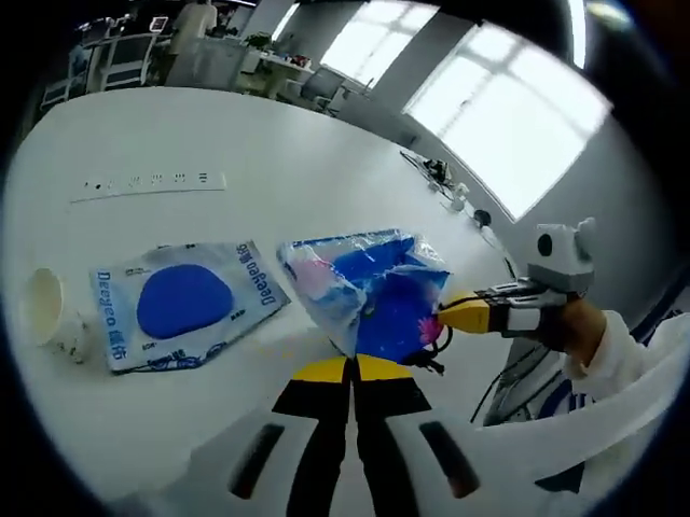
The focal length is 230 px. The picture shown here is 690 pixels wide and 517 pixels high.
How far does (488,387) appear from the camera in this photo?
0.358m

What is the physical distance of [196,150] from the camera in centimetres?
32.7

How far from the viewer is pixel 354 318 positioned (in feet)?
0.400

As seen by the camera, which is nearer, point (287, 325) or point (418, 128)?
point (287, 325)

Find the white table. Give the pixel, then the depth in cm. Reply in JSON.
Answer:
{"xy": [270, 161], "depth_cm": 42.9}

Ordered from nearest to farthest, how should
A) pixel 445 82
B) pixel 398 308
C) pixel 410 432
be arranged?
1. pixel 410 432
2. pixel 398 308
3. pixel 445 82

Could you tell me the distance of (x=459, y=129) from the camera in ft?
6.072

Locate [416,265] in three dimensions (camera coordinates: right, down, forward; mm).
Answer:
(53, 8, 184)

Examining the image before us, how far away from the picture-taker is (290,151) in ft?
1.639

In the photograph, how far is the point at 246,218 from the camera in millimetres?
306

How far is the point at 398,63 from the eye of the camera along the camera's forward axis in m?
2.036

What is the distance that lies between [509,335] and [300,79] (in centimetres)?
343.4

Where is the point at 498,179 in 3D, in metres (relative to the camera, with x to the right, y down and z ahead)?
(1.345, -0.704, 1.695)

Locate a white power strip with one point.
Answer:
(152,184)

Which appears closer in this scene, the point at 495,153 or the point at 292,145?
the point at 292,145

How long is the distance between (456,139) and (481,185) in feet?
1.829

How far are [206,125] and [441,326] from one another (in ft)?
1.976

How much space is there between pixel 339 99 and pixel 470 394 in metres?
3.002

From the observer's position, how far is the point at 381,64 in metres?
2.265
